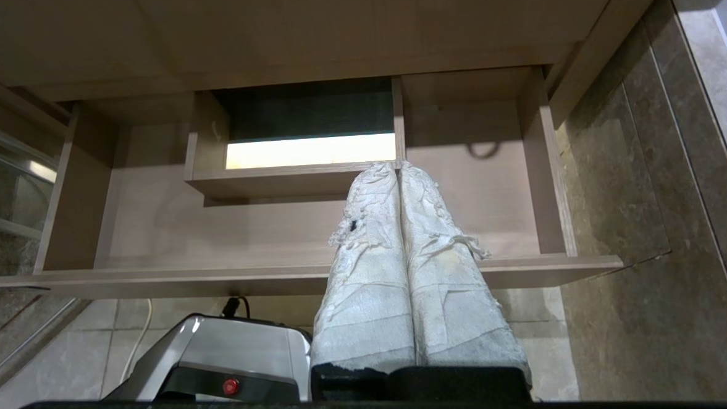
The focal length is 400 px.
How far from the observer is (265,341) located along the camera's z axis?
2.496 feet

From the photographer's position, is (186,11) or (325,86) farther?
(325,86)

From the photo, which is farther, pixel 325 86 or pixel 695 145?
pixel 325 86

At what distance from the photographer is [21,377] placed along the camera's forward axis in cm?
97.1

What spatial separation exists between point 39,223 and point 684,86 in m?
1.181

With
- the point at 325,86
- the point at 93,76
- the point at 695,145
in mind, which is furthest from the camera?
the point at 325,86

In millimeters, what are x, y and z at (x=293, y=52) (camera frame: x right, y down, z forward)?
(-112, -244, 637)

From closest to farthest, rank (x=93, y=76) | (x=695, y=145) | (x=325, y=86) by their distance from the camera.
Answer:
(x=695, y=145) < (x=93, y=76) < (x=325, y=86)

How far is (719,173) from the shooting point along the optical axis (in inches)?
19.30

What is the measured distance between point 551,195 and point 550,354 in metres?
0.454

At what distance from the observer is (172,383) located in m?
0.747

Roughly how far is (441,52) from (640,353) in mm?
602

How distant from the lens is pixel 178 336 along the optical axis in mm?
770

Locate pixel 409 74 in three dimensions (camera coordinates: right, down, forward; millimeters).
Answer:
(87, -248, 760)

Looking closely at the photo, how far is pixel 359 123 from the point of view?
0.915 meters

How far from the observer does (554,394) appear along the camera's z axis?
90.6 centimetres

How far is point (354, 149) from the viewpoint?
896mm

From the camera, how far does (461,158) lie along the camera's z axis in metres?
0.844

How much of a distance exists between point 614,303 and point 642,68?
411 mm

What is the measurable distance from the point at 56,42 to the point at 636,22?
88.6 centimetres

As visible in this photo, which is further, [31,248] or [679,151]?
[31,248]

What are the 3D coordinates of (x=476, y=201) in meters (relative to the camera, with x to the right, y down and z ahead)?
(0.229, -0.005, 0.811)

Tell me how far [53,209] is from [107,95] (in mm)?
237
